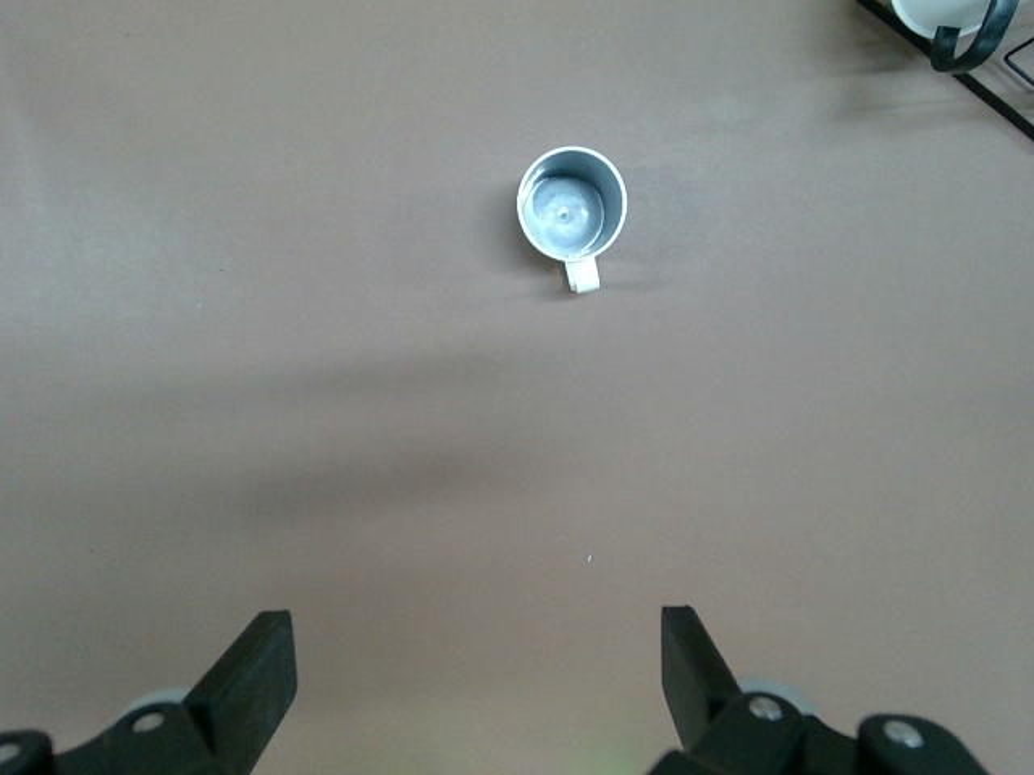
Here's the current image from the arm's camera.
Prompt: How wide does the cup at column 572, row 201 measure?
Response: 9.0 centimetres

Prompt: What's the depth to the cup at column 572, row 201?
Response: 53.9 centimetres

